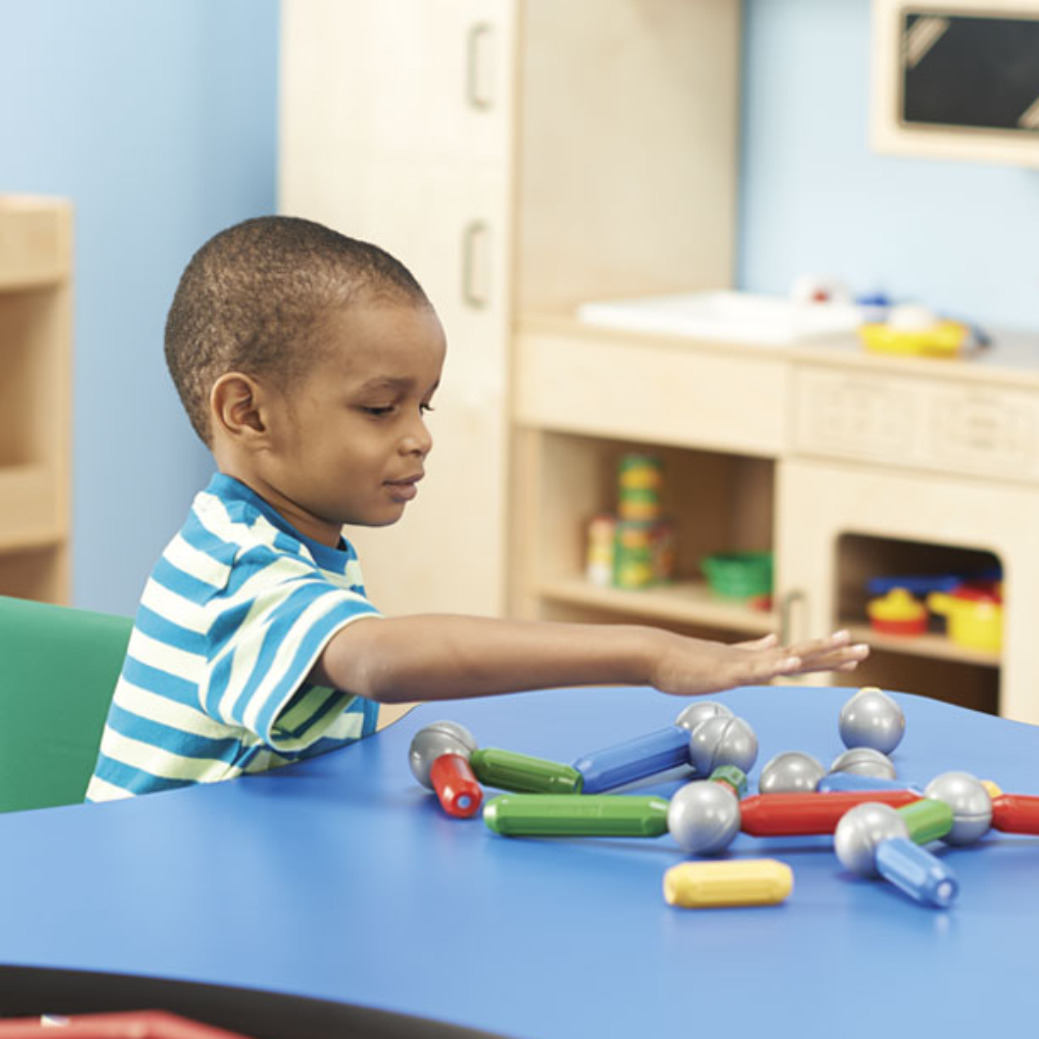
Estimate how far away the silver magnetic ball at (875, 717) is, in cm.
288.3
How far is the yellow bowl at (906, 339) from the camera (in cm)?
509.0
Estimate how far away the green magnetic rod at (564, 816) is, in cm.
267.9
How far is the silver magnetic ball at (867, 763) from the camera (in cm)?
281.1
